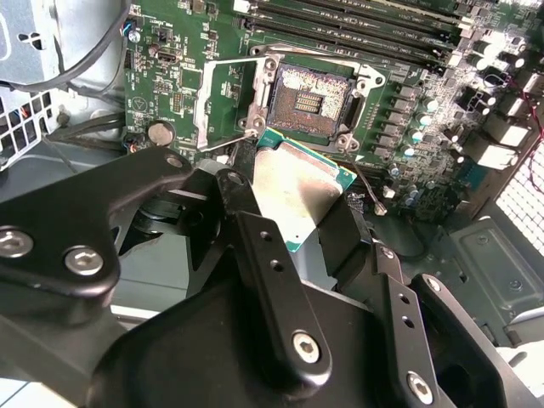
1. the depth at pixel (x=254, y=331)?
0.069m
2. how much further is pixel (x=127, y=25) than pixel (x=224, y=207) from the cam
0.131m
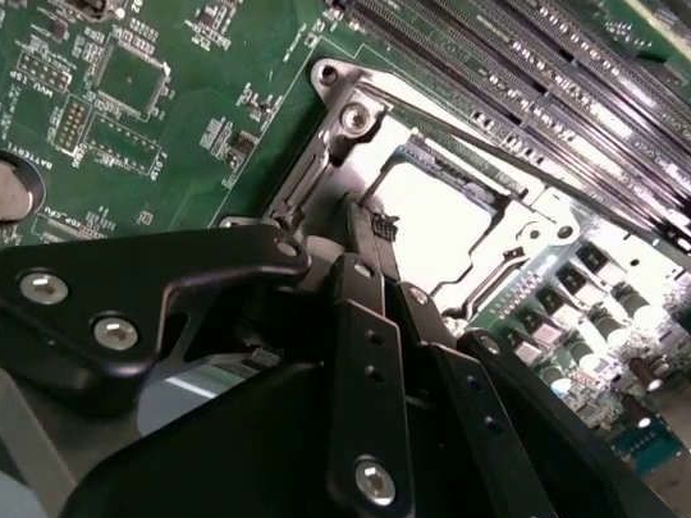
3. the depth at pixel (x=599, y=169)?
0.160m
4. how much further is pixel (x=664, y=312) than pixel (x=627, y=133) from the cam
0.042m
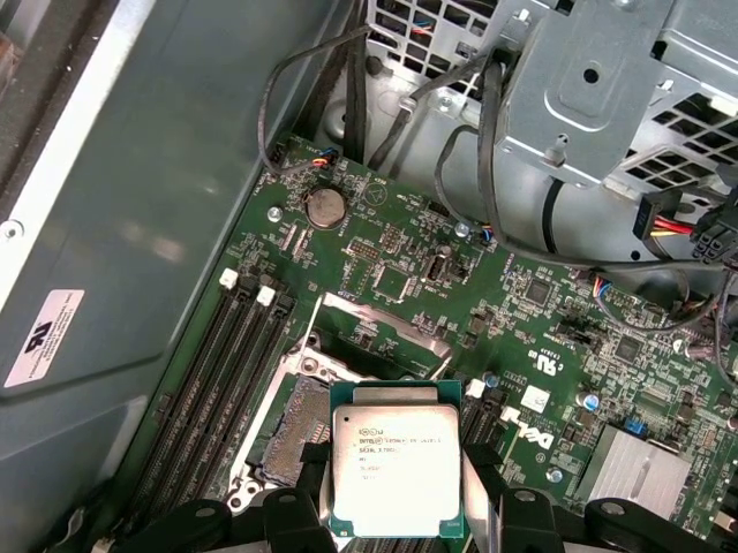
5. the depth at pixel (x=153, y=499)?
0.238m
6. how much further is pixel (x=247, y=164) than pixel (x=203, y=130) from the cam
0.059m
